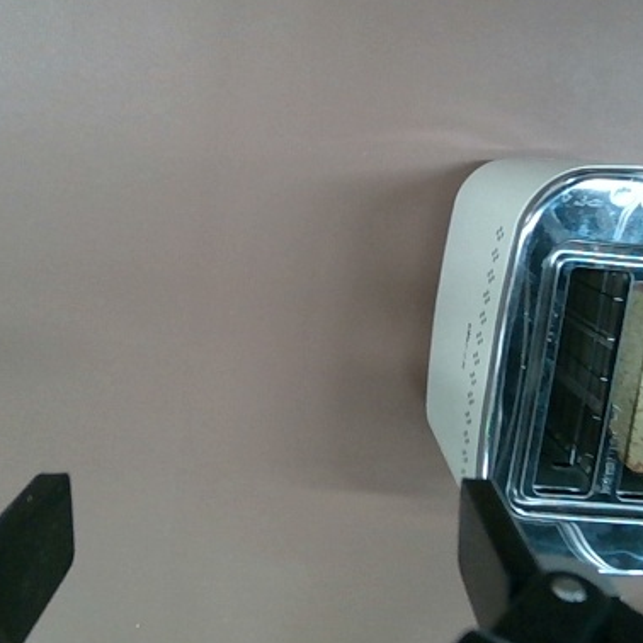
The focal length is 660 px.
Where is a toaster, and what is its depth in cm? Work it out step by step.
Location: (551, 240)
Endpoints: (556, 555), (623, 168)
Size in pixels = √((623 - 556)² + (555 - 168)²) = 393 px
Actual size ≈ 23.4 cm
Distance from the camera = focal length × actual size / size in pixels = 660 × 23.4 / 393 = 39.3 cm
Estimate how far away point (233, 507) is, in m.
0.580
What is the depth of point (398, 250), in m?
0.546
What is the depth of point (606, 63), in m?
0.527
